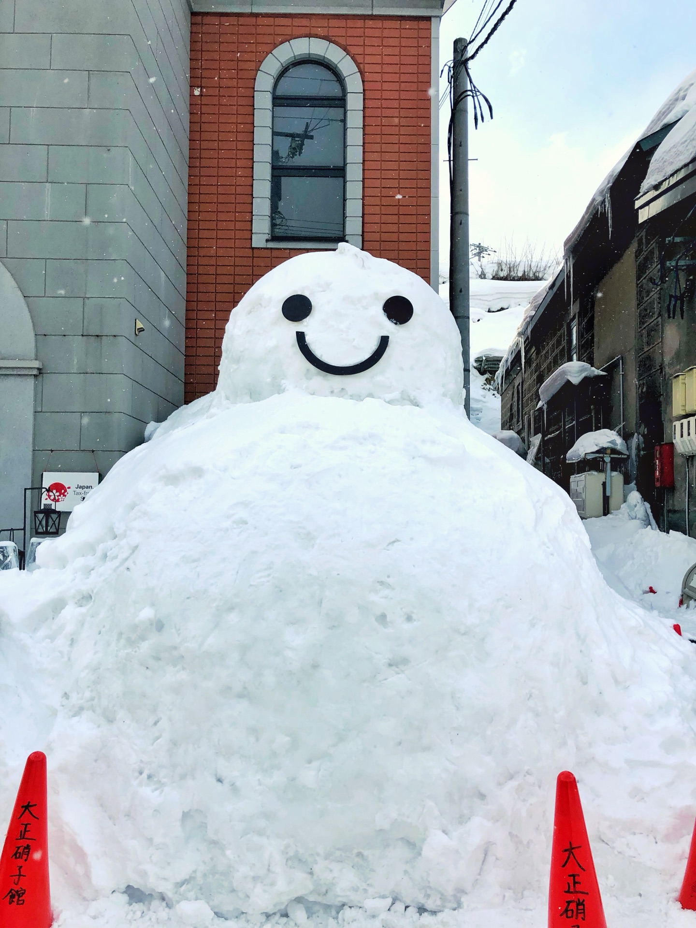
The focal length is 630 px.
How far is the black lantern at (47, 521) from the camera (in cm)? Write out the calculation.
Edge pixels: (46, 506), (46, 536)
True span ≈ 29.2 cm
Span in pixels = 536 - 506 = 30 px
Distance = focal length * true span / span in pixels = 630 * 29.2 / 30 = 613.2 cm
